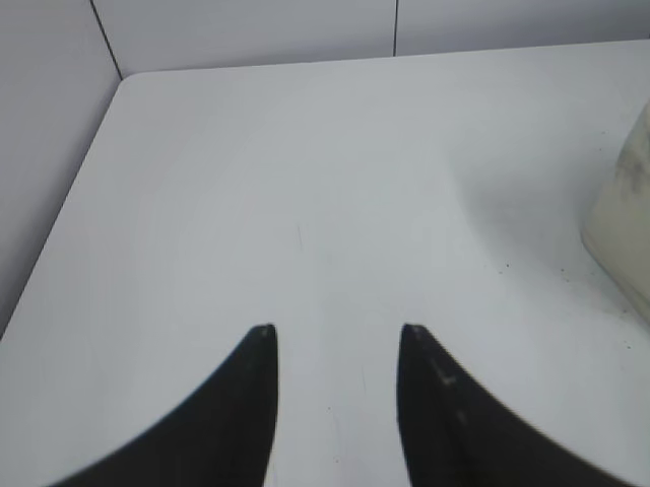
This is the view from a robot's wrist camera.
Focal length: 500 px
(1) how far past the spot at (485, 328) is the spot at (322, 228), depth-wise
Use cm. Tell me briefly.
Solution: With the spot at (485, 328) set to zero depth, the spot at (322, 228) sits at 8.3 cm.
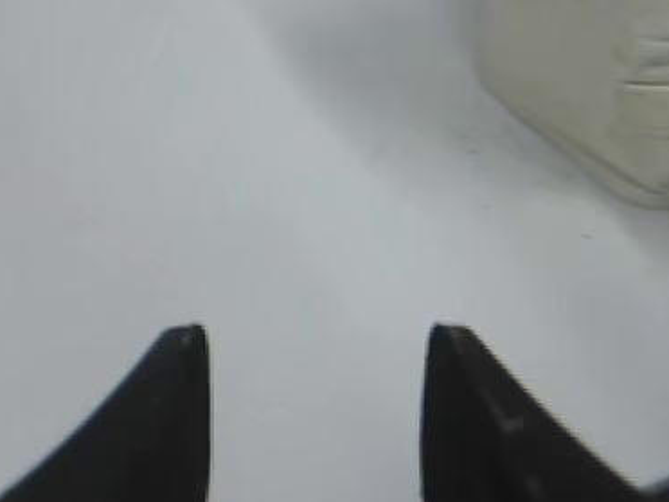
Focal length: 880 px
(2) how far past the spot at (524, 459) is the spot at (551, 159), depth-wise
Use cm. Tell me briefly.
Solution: With the spot at (524, 459) set to zero depth, the spot at (551, 159) sits at 36.4 cm.
